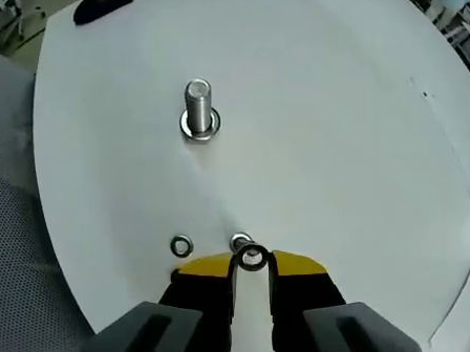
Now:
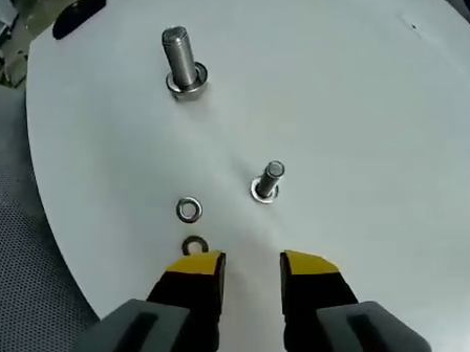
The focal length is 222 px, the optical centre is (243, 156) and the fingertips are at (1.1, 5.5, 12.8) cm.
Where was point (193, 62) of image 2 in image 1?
[209, 111]
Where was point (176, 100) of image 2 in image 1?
[186, 139]
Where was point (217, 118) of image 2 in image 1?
[219, 168]
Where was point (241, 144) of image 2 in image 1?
[236, 198]
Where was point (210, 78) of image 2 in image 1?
[221, 124]
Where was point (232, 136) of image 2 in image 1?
[230, 189]
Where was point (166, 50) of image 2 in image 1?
[187, 102]
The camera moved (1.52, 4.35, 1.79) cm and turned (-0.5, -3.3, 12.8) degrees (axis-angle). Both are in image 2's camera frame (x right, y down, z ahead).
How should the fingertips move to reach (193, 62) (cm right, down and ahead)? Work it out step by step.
Match in image 1: (209, 111)
Lens distortion: too large to triangulate
Estimated depth ≈ 16.0 cm
Right of the camera ≈ -3.9 cm
Down from the camera ≈ -7.4 cm
From the fingertips = (right, down, depth) - fingertips = (-3.9, -7.4, 16.0) - (1.1, 5.5, 12.8) = (-5.0, -12.9, 3.2) cm
Between the fingers? no
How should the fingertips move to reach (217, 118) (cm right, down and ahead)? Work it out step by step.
Match in image 1: (219, 168)
Lens distortion: small
With the camera's turn undone = (219, 168) rotated by (0.5, 3.3, -12.8) degrees = (235, 170)
Shift in y = 170 - 118 = 52 px
Pixels from centre = 170 - 156 = 14 px
Depth = (focal length × move down - pixels from centre × move ahead) / shift = (222 × 4.35 - 14 × 1.79) / 52 = (965.7 - 25.06) / 52 = 940.64 / 52 = 18.1 cm
Right of the camera = (x - centre x) × depth / focal length = (217 - 243) × 18.1 / 222 = -2.1 cm
Down from the camera = (y - centre y) × depth / focal length = (118 - 156) × 18.1 / 222 = -3.1 cm
From the fingertips = (right, down, depth) - fingertips = (-2.1, -3.1, 18.1) - (1.1, 5.5, 12.8) = (-3.2, -8.6, 5.3) cm
Between the fingers? no
